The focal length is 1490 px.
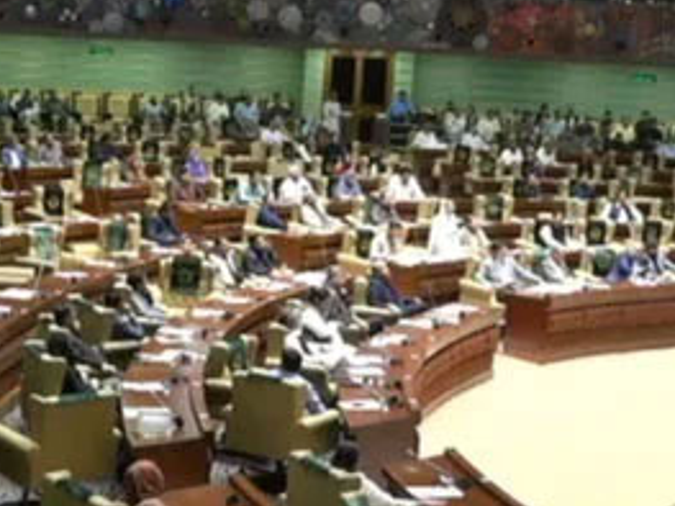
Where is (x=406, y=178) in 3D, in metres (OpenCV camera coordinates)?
(1.02, -1.11, 22.50)

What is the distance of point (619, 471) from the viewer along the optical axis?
12.6m

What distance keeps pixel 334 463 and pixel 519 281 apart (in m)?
8.68

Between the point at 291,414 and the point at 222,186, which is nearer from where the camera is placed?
the point at 291,414

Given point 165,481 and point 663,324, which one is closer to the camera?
point 165,481

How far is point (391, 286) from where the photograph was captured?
54.3 ft

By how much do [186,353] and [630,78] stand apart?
24.2m

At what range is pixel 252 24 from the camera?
2905cm

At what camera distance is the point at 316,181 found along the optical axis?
22.4 meters

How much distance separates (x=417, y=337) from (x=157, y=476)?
5837 mm

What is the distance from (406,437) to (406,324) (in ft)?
11.9

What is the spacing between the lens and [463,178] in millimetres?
24460

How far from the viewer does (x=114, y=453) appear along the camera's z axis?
31.7ft

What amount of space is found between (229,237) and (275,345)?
641cm

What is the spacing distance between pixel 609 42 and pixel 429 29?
3441 mm

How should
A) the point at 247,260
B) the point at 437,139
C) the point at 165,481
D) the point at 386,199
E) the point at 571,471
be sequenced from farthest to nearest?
the point at 437,139 → the point at 386,199 → the point at 247,260 → the point at 571,471 → the point at 165,481

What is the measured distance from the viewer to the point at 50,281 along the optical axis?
14065mm

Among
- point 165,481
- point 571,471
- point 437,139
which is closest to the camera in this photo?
point 165,481

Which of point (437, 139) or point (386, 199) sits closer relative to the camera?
point (386, 199)

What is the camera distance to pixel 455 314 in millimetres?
15137

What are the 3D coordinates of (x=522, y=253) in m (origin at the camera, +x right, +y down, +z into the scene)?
(2.23, 0.01, 18.45)

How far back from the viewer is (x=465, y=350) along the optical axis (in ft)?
48.7

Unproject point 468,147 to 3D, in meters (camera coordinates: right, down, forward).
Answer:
(2.39, -1.93, 27.95)
